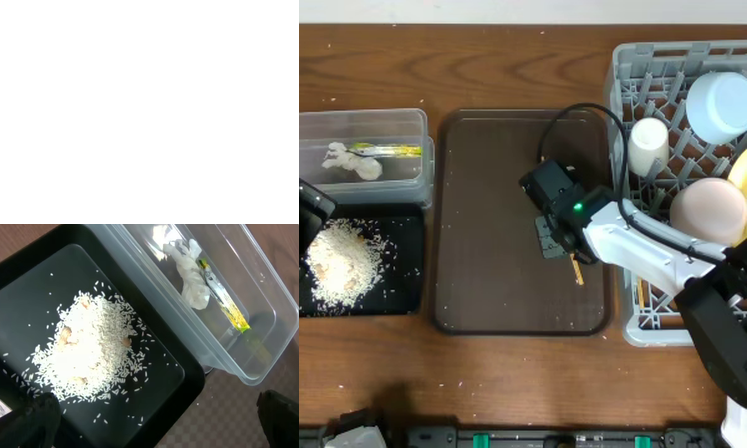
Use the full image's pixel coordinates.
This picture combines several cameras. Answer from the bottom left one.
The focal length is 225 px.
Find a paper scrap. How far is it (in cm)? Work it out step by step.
Pixel: (186, 269)
Edge pixels: (178, 239), (205, 307)
Size in the image = √((205 - 178)² + (307 - 239)²) = 73 px
True size ≈ 10.8 cm
Depth = focal length · true size / size in the image = 225 · 10.8 / 73 = 33.3 cm
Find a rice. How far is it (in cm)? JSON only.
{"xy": [90, 355], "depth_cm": 28.8}
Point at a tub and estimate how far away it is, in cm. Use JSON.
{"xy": [280, 303], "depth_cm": 30.5}
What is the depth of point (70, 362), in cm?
27.8
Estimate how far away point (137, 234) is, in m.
0.324
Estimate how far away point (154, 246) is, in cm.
33.2
